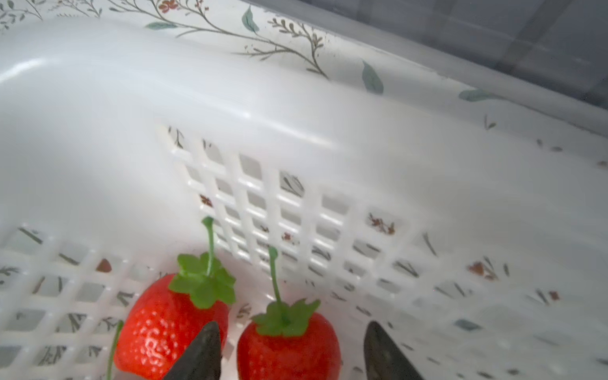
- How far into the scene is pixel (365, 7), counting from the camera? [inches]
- It's about 8 inches away.
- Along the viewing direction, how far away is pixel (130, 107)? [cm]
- About 6 centimeters from the camera.
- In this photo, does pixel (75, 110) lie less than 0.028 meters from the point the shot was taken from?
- No
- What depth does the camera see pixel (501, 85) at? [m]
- It's 0.19 meters away.
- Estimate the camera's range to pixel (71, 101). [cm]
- About 7 centimeters from the camera.
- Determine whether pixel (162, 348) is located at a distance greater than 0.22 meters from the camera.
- No
